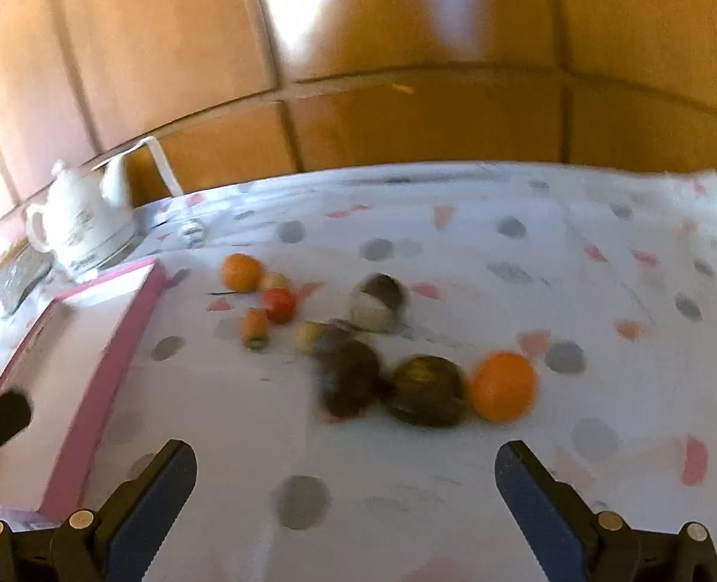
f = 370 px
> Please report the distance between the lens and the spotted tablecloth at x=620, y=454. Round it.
6 inches
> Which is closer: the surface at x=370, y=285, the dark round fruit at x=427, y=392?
the dark round fruit at x=427, y=392
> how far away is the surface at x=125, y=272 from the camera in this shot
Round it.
14 inches
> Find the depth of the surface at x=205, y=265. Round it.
15 inches
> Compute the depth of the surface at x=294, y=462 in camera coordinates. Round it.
7 inches
